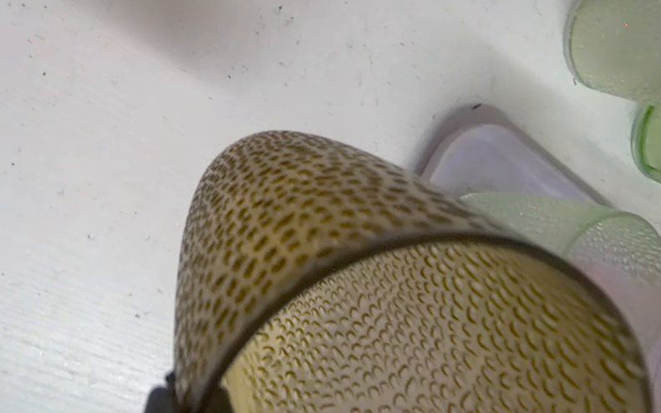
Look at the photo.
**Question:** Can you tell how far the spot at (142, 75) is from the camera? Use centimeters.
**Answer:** approximately 24.4 centimeters

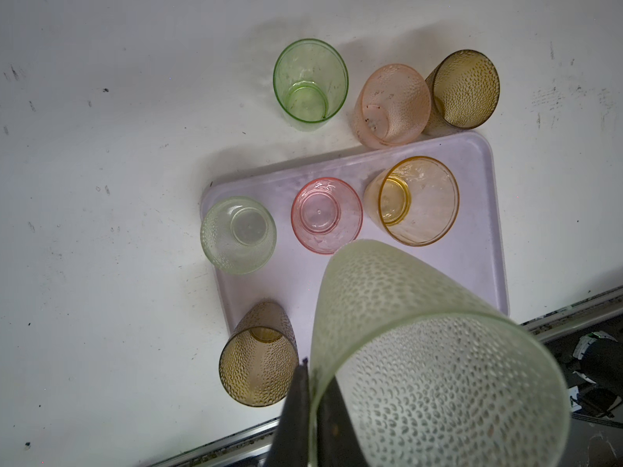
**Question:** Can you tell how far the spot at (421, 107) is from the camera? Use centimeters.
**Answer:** approximately 27.5 centimeters

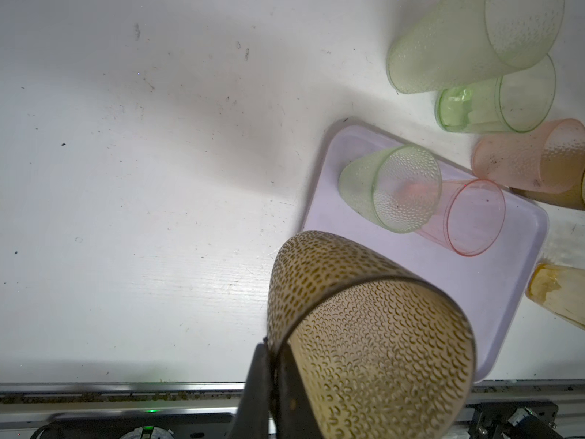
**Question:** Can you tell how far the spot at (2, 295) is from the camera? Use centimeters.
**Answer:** approximately 20.7 centimeters

